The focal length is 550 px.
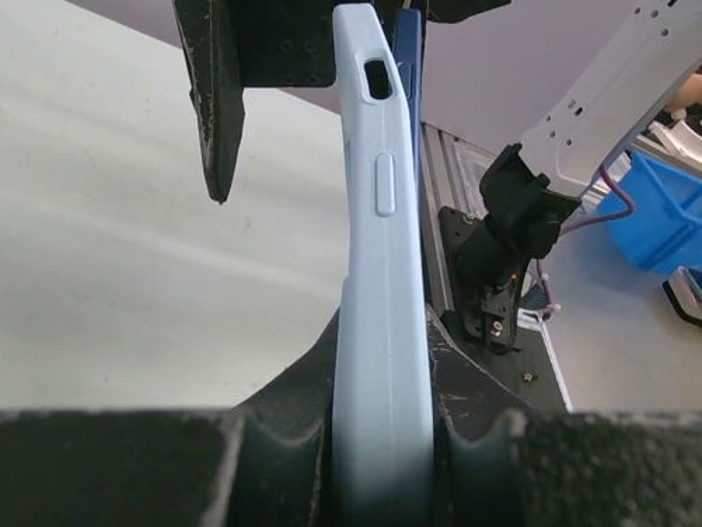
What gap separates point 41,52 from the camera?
21.57 inches

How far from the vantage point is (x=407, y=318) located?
8.0 cm

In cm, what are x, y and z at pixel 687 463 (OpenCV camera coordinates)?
(2.0, 1.2, 3.2)

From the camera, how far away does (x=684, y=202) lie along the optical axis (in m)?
0.892

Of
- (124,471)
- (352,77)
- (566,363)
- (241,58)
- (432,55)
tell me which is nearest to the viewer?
(124,471)

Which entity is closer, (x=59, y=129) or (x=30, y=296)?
(x=30, y=296)

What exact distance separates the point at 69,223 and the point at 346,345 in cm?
40.5

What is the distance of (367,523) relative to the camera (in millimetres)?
70

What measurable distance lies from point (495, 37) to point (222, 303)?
0.532 m

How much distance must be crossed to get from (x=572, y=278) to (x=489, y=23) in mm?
358

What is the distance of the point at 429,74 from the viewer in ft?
2.503

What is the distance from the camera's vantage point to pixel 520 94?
771mm

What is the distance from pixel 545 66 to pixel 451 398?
2.518 feet

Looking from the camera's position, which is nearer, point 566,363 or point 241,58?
point 241,58

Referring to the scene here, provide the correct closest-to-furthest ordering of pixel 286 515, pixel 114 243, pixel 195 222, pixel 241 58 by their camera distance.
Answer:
pixel 286 515
pixel 241 58
pixel 114 243
pixel 195 222

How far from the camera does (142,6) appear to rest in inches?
27.33

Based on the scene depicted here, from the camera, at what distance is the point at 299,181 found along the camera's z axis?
23.03 inches

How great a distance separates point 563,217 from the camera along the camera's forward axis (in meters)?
0.498

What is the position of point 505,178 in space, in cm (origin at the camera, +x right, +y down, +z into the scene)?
(14.8, -8.1, 51.2)

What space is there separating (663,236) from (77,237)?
0.738 m

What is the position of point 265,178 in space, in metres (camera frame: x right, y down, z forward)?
(-0.086, -0.087, 0.563)

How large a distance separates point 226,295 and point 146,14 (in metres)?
0.461

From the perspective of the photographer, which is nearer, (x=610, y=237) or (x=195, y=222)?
(x=195, y=222)
